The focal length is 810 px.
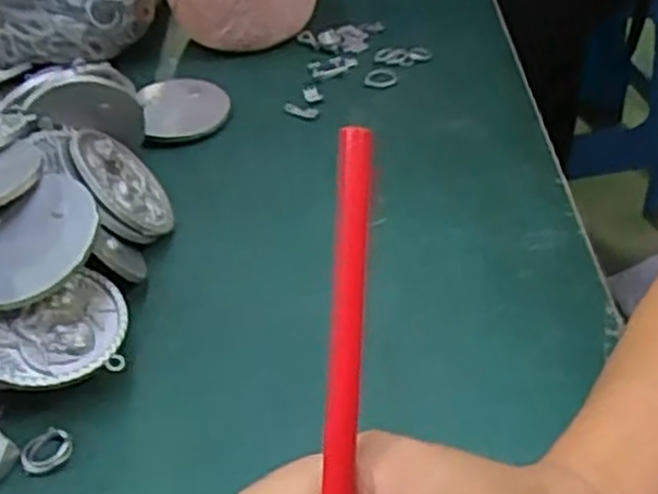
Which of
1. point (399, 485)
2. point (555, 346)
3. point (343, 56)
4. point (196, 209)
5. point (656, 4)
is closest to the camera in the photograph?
point (399, 485)

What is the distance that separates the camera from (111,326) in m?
0.40

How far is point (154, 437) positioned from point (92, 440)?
29 mm

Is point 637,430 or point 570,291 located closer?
point 637,430

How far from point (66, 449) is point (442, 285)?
0.21 meters

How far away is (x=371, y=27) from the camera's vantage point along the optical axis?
643 millimetres

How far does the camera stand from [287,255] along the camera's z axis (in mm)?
481

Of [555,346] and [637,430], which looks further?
[555,346]

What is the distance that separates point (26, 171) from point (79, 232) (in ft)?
0.18

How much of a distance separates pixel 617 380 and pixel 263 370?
194 mm

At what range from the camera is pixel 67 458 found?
1.208 feet

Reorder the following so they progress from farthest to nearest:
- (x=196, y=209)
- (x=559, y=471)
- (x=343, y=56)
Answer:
(x=343, y=56) > (x=196, y=209) > (x=559, y=471)

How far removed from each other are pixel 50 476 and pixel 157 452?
48 mm

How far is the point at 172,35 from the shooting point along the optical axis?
0.66 m

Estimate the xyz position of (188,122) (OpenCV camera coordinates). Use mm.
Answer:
(-97, -87, 566)

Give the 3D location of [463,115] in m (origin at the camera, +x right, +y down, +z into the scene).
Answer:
(0.092, -0.089, 0.549)

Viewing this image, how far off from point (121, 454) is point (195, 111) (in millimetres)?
279

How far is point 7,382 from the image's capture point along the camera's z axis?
1.206ft

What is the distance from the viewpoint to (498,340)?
404 mm

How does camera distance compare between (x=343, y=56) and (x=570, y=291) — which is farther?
(x=343, y=56)

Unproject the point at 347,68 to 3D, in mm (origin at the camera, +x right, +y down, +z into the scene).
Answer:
(14, -134, 609)

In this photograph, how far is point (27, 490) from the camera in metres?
0.36

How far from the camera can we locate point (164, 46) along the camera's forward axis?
0.65 m
